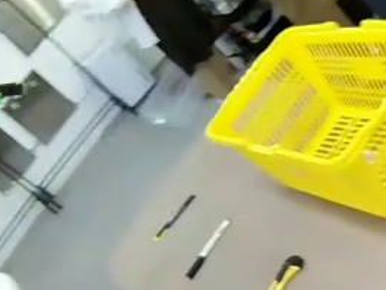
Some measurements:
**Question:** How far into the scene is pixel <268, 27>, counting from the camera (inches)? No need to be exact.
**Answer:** 131 inches

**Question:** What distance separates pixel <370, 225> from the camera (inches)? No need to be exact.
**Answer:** 30 inches

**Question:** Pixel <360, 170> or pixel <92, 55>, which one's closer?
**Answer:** pixel <360, 170>

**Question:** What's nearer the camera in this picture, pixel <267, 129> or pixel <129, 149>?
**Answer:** pixel <267, 129>

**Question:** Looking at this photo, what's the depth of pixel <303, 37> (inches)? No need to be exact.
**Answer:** 36 inches

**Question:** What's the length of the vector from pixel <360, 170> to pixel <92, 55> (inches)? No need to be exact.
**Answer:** 162 inches

